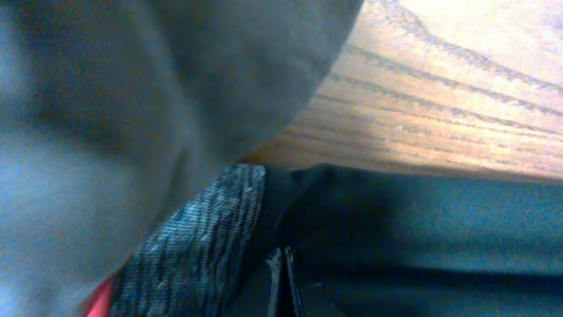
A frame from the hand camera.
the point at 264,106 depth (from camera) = 0.12 m
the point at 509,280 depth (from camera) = 0.11 m
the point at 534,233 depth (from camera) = 0.11 m
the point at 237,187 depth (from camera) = 0.10 m
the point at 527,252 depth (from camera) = 0.11 m
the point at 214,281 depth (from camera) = 0.09 m
